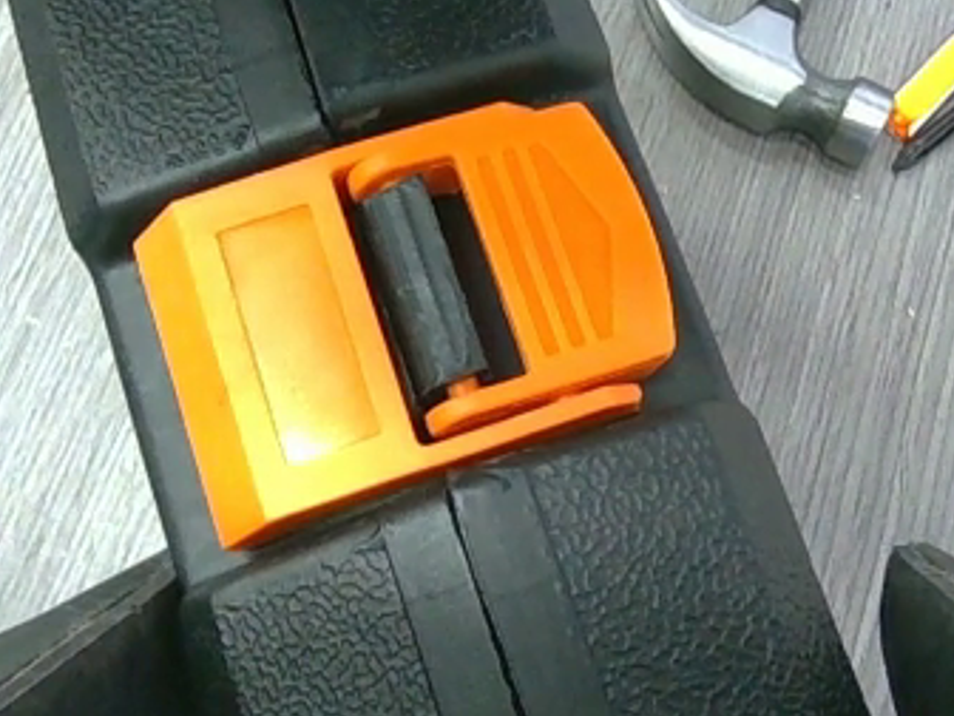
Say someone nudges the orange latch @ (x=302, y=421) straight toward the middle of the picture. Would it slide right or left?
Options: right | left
right

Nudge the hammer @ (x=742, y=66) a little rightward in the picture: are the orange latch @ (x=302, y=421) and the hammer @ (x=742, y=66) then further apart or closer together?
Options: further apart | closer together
further apart

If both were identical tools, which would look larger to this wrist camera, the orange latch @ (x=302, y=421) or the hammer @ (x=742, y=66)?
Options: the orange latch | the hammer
the orange latch

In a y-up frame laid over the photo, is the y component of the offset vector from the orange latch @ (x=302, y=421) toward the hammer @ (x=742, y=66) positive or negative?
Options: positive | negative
positive

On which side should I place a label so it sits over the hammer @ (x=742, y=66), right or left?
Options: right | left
right

